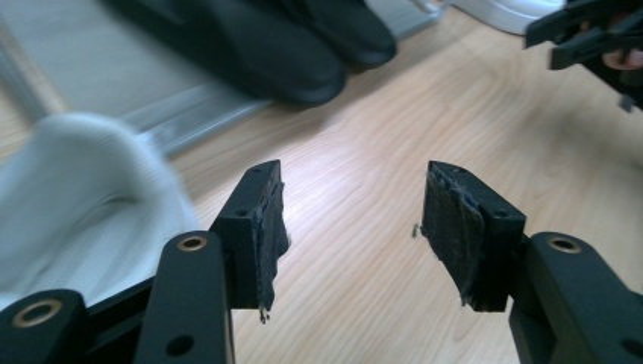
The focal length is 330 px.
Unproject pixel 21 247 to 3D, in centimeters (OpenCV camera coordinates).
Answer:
(-16.3, 3.6, 17.8)

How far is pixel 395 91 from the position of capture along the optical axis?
0.353 m

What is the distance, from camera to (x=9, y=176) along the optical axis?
0.165 meters

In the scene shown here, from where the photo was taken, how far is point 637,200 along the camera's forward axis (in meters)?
0.386

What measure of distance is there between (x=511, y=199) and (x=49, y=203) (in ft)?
1.202

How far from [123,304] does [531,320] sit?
0.084m

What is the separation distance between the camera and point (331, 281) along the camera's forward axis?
0.227 metres

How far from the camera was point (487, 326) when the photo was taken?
24.4cm

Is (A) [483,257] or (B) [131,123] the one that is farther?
(B) [131,123]

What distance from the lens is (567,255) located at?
0.212 ft

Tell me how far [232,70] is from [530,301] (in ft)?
0.836

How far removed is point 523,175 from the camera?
34.8 centimetres

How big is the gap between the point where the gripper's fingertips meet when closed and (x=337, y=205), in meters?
0.148

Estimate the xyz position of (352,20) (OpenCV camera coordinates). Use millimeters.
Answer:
(31, -162, 329)

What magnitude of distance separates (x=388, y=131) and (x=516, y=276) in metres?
0.257

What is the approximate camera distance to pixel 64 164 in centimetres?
17.5

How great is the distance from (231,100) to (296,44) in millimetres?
76

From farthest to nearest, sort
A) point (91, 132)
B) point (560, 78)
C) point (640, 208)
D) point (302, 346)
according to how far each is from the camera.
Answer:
point (560, 78) → point (640, 208) → point (302, 346) → point (91, 132)

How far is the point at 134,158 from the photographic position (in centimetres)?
18.2

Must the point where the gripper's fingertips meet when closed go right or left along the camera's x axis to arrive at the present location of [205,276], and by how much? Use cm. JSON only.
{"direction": "left", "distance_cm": 3.1}

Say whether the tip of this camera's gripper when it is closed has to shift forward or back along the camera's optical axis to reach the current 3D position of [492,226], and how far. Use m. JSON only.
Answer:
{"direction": "back", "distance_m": 0.038}

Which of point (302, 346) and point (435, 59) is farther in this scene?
point (435, 59)

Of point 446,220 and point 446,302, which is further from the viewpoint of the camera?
point 446,302

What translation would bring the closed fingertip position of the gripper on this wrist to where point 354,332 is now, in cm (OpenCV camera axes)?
(1.1, 9.6, 10.2)

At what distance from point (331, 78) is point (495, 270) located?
0.232 metres

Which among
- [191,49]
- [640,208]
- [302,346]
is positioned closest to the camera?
[302,346]

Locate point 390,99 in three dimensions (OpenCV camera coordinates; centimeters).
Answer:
(7.2, -8.7, 34.4)
